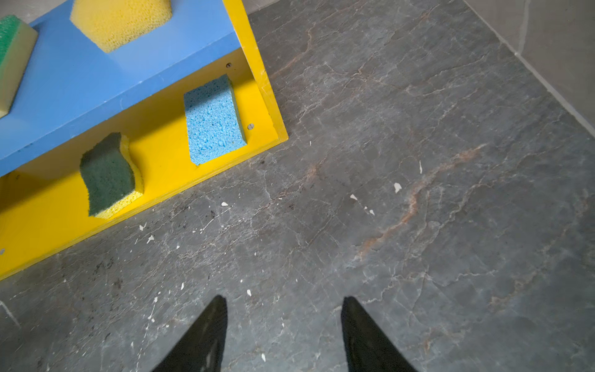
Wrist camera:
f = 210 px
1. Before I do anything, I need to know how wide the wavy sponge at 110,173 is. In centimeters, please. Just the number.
7.7
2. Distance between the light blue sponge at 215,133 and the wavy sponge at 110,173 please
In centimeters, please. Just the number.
15.4
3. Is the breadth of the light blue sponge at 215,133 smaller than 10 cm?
Yes
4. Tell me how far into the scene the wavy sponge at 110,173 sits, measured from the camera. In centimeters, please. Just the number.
28.4
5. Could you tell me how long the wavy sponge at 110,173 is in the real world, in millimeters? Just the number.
110
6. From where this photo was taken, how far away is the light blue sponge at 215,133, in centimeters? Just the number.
27.8
